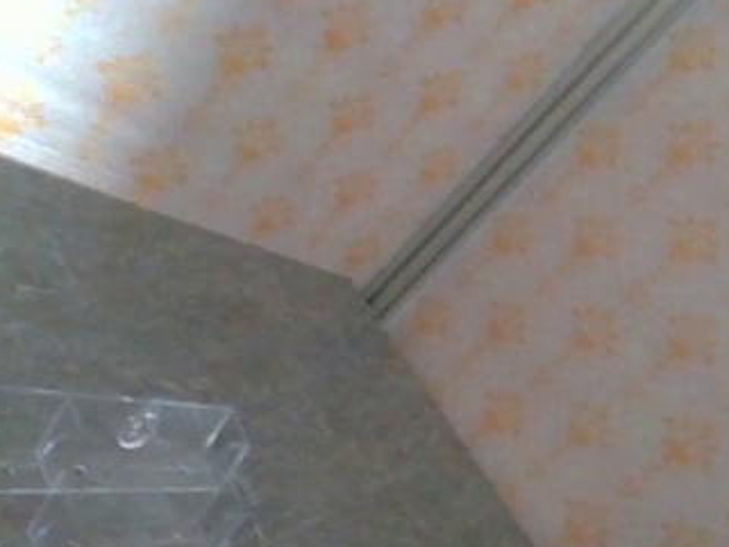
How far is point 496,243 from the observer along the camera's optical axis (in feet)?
3.21

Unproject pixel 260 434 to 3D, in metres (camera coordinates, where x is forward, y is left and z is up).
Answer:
(0.628, 0.075, -0.115)

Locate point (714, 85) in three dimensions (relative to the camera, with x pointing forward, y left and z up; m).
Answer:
(0.872, -0.326, 0.175)

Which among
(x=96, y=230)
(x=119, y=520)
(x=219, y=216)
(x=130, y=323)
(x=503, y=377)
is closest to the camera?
(x=119, y=520)

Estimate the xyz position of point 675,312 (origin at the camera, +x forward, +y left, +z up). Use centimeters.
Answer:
(84.2, -28.6, -3.7)

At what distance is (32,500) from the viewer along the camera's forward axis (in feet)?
1.13

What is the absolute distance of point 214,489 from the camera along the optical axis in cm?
42.6

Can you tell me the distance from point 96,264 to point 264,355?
0.519 ft

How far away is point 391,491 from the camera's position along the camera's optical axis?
70.0 centimetres

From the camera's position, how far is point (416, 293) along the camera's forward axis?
1021mm

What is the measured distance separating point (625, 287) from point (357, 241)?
27.9cm

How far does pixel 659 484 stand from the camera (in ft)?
2.66

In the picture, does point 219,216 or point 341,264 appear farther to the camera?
point 341,264

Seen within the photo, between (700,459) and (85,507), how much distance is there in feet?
1.97

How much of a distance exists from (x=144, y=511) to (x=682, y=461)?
0.57m

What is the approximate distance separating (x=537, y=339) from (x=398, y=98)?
28.0cm

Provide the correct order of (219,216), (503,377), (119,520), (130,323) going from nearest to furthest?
(119,520)
(130,323)
(219,216)
(503,377)

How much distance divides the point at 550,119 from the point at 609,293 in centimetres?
19.5

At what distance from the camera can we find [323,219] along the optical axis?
0.92m

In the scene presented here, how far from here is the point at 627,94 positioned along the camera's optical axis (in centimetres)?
92.4

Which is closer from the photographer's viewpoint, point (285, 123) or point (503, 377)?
point (285, 123)

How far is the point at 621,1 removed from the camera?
91.4 cm

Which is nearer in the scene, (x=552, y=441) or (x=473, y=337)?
(x=552, y=441)
